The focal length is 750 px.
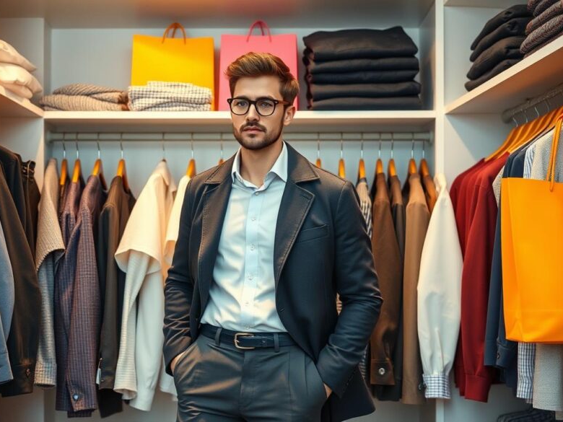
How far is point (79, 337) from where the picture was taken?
2935 millimetres

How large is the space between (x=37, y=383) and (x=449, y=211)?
171 centimetres

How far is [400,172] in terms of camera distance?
12.0 feet

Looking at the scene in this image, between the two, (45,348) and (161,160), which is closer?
(45,348)

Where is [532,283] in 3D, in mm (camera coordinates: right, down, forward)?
(666, 192, 2028)

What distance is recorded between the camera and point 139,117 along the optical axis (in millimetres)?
3215

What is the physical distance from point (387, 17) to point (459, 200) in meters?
1.08

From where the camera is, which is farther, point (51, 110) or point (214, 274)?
point (51, 110)

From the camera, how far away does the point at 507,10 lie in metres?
2.70

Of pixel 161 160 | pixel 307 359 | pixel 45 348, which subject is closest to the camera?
pixel 307 359

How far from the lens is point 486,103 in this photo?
9.88ft

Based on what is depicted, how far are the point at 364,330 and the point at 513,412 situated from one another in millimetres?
1207

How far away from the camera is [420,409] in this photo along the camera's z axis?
3577mm

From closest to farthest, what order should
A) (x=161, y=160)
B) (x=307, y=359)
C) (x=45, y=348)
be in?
(x=307, y=359)
(x=45, y=348)
(x=161, y=160)

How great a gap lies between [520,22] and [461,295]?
985mm

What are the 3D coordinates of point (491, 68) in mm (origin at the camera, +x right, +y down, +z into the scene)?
(771, -523, 2802)

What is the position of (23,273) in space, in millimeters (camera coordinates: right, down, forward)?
(-883, 213, 2551)

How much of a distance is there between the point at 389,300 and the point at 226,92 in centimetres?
118

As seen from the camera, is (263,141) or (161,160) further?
(161,160)

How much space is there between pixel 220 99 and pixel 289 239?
139 centimetres

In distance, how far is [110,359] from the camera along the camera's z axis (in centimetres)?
295

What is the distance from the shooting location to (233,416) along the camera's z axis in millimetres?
2112

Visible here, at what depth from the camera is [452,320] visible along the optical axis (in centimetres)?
288
